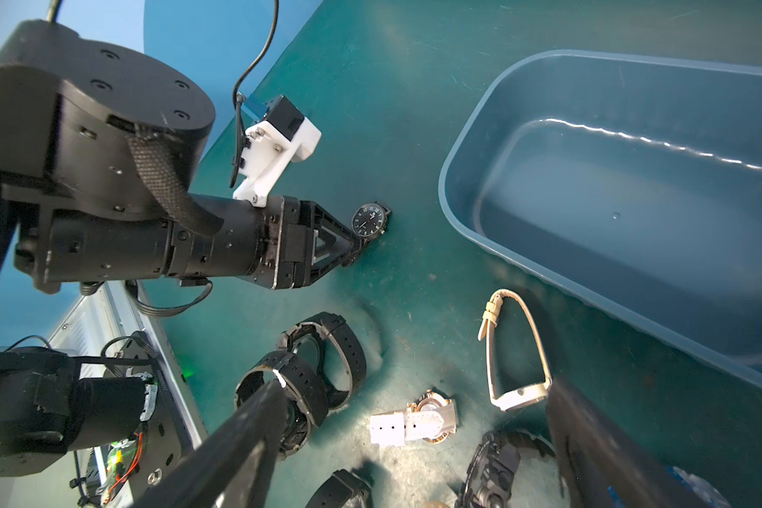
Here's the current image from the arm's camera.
* **the glossy blue-grey plastic storage box at (635, 174) lateral position vs fingertips:** 18.5 cm right.
* **wrist cam up-down from the gripper's centerline to the glossy blue-grey plastic storage box at (635, 174):** 2.6 cm up.
* **the cream strap at (531, 393) fingertip range:** 12.9 cm.
* **the glossy blue-grey plastic storage box at (635, 174) camera range:** 23.8 cm.
